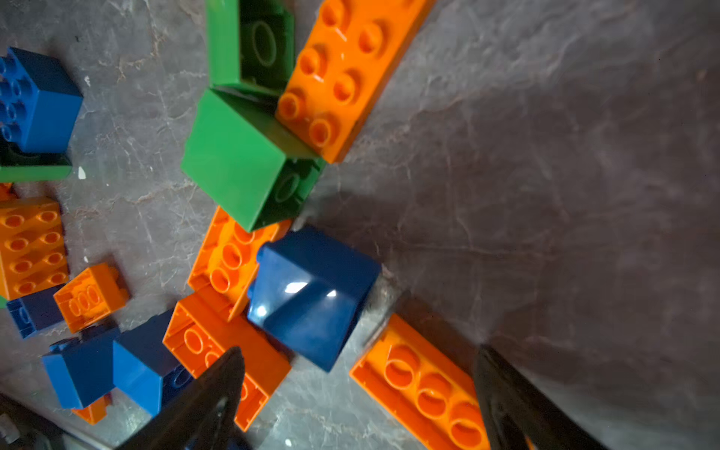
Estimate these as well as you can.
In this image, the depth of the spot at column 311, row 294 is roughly 8.8 cm.
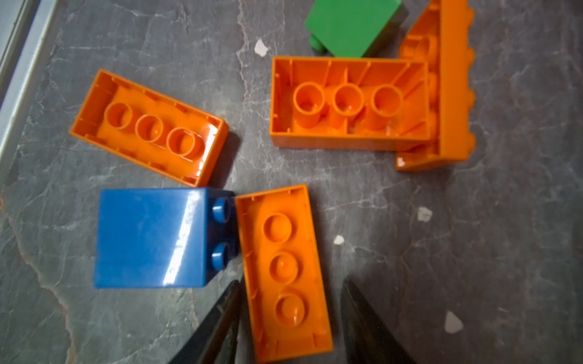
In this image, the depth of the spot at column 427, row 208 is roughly 10.1 cm.
